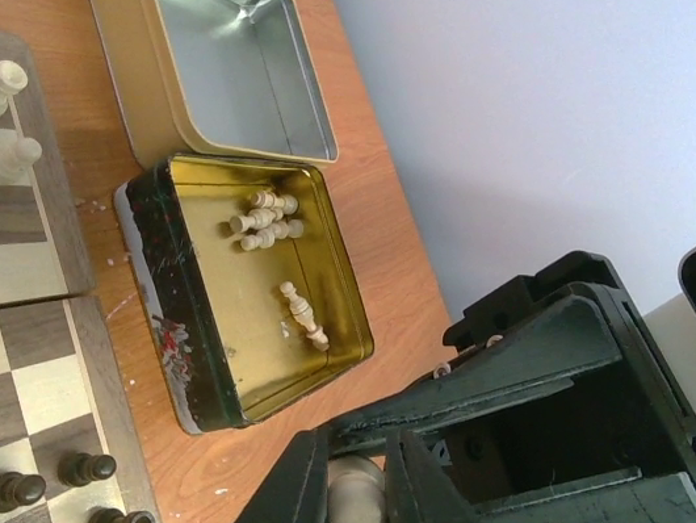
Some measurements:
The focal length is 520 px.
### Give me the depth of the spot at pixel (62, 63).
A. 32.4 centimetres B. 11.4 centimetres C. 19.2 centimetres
A. 32.4 centimetres

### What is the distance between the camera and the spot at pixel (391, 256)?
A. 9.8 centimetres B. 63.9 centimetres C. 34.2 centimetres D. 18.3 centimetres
B. 63.9 centimetres

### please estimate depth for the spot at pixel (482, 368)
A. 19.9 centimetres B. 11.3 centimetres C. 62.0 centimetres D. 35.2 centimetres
B. 11.3 centimetres

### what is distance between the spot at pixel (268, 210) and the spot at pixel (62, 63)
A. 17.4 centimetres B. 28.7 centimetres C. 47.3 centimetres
A. 17.4 centimetres

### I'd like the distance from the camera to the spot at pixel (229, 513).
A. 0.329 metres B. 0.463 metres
A. 0.329 metres

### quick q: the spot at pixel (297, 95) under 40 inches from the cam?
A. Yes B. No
A. Yes

